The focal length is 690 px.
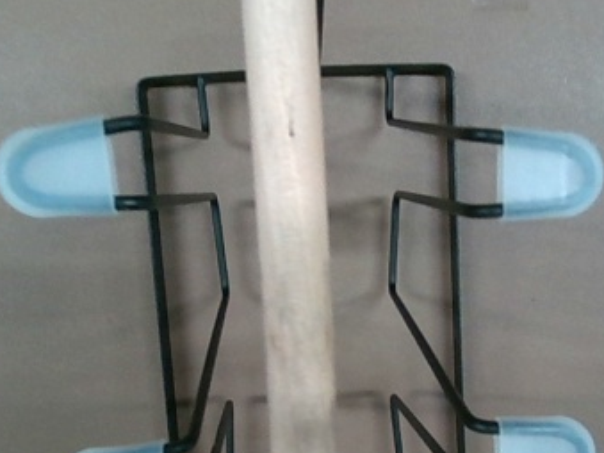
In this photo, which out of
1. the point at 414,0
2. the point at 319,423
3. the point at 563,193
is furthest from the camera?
the point at 414,0

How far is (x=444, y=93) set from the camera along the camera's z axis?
11.72 inches

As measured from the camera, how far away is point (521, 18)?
0.968 feet

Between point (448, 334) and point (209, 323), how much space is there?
0.348 feet

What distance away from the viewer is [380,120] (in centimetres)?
29.9

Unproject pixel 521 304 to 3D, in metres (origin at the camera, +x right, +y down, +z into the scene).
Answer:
(0.098, 0.035, 0.301)

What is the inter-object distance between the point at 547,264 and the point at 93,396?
8.28 inches

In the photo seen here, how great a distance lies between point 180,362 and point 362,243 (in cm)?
9.6

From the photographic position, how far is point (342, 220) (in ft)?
0.99

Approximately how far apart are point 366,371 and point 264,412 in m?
0.05

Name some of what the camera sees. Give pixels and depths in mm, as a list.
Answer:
- rod [293,247]: 130 mm

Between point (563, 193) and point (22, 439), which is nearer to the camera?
point (563, 193)

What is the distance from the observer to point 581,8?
29.4 cm

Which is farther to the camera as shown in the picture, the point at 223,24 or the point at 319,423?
the point at 223,24

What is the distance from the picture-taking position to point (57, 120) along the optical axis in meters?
0.30

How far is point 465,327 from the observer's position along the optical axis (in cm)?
30.2

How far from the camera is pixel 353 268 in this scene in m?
0.30

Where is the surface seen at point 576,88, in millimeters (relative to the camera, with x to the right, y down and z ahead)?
(119, -60, 296)
